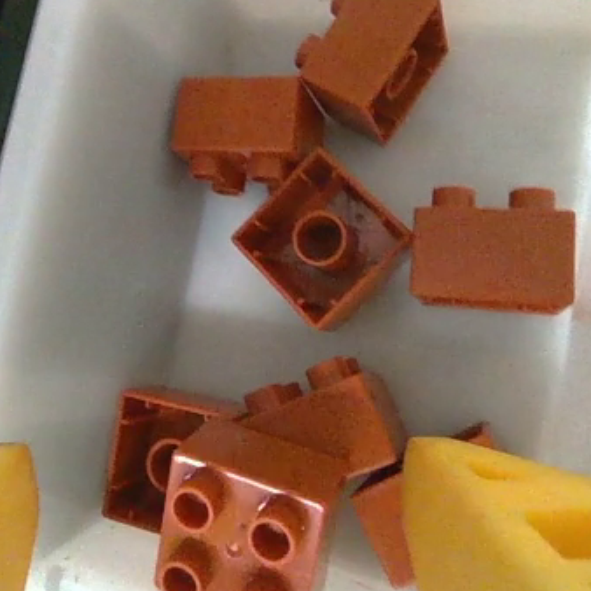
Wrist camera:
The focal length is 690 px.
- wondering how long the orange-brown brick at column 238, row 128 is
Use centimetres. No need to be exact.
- 4 centimetres
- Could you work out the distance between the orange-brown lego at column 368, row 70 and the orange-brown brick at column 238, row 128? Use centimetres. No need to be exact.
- 3 centimetres
